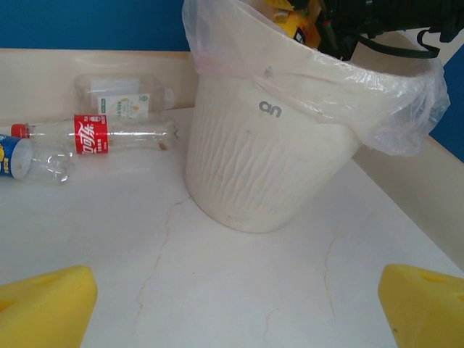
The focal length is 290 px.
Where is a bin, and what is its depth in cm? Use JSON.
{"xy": [283, 117], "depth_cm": 28.1}
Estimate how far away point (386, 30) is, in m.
0.294
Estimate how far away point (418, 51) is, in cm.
30.8
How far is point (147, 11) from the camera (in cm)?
44.6
